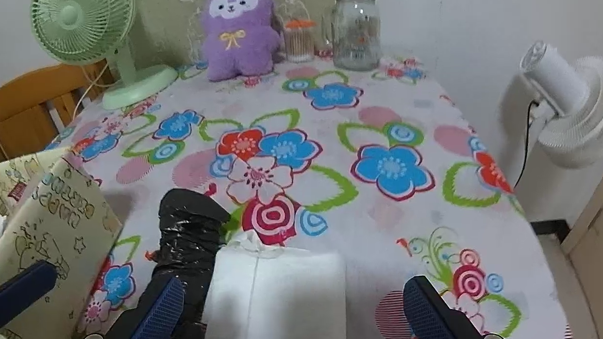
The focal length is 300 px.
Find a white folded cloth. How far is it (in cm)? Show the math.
Location: (278, 304)
Opposite edges: (209, 287), (346, 301)
Span in pixels = √((346 - 209)² + (301 - 287)²) = 138 px
Physical span ≈ 8.5 cm
Depth = focal length × physical span / span in pixels = 300 × 8.5 / 138 = 18.5 cm
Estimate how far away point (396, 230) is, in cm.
22.4
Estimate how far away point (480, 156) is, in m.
0.282
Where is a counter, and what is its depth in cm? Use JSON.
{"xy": [391, 107], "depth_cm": 36.5}
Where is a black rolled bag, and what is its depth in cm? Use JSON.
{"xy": [188, 238], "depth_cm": 20.3}
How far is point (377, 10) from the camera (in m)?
0.402
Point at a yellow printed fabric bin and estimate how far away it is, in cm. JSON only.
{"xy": [52, 253], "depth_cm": 16.1}
